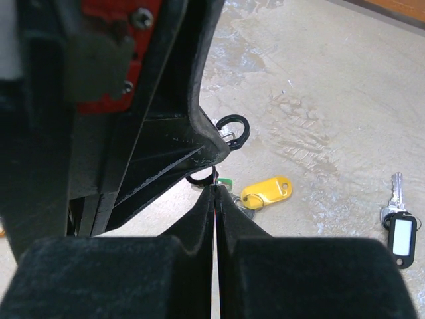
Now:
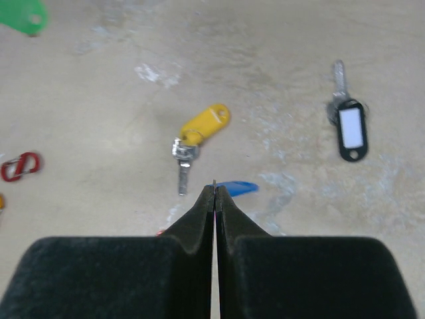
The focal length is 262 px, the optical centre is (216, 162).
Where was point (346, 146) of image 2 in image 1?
[393, 251]
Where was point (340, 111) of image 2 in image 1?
[396, 219]
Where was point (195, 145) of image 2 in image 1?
[254, 209]
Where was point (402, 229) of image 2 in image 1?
out of view
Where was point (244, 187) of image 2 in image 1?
hidden
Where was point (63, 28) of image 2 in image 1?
hidden
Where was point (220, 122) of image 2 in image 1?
[282, 195]
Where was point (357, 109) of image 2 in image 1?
[411, 222]
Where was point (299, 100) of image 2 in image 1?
[357, 196]
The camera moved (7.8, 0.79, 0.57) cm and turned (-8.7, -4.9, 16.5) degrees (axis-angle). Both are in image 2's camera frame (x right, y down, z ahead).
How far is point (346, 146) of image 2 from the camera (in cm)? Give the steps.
In image 1: (393, 251)
Lens distortion: small
With the camera's turn undone = (393, 251) rotated by (8.7, 4.9, -16.5) degrees = (436, 155)
Disparity in x = 436 - 346 = 90 px
Pixels from centre = 436 - 216 = 220 px
Depth = (focal length * move right - pixels from centre * move ahead) / disparity = (262 * 7.8 - 220 * 0.57) / 90 = (2043.6 - 125.4) / 90 = 1918.2 / 90 = 21.3 cm
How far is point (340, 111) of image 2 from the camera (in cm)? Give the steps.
In image 1: (396, 219)
Lens distortion: small
With the camera's turn undone = (396, 219) rotated by (8.7, 4.9, -16.5) degrees = (433, 122)
Disparity in x = 433 - 340 = 93 px
Pixels from centre = 433 - 216 = 217 px
Depth = (focal length * move right - pixels from centre * move ahead) / disparity = (262 * 7.8 - 217 * 0.57) / 93 = (2043.6 - 123.69) / 93 = 1919.91 / 93 = 20.6 cm
